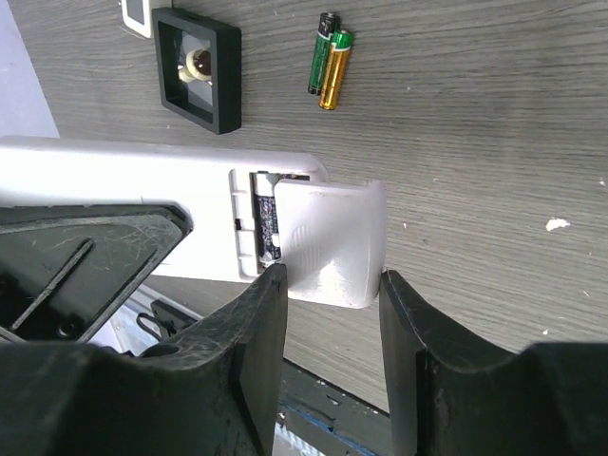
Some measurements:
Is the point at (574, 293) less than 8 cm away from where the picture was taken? no
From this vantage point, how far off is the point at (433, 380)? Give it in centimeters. Roughly 6.0 cm.
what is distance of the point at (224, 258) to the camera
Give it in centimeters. Estimated at 16.5 cm.
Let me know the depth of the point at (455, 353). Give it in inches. 2.8 in.
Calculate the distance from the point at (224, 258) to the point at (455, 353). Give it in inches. Just about 4.4 in.
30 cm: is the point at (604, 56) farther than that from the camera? no
